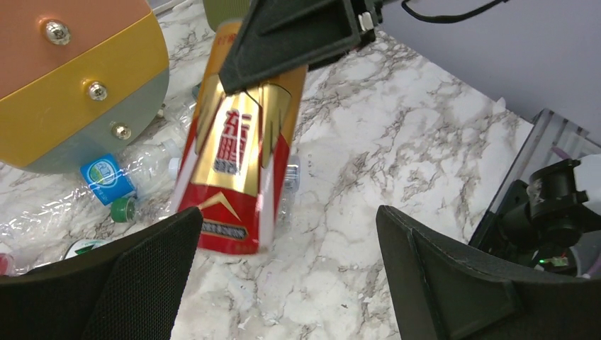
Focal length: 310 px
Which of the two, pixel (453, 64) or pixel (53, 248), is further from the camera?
Seen from the camera, of pixel (453, 64) and pixel (53, 248) the further one is pixel (453, 64).
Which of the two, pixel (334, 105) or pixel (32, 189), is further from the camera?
Seen from the camera, of pixel (334, 105) and pixel (32, 189) the further one is pixel (334, 105).
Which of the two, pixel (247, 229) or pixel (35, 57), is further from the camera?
Seen from the camera, of pixel (247, 229) and pixel (35, 57) the further one is pixel (35, 57).
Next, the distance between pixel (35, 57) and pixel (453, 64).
The vector from pixel (35, 57) to pixel (453, 64) has a length of 71.7 cm.
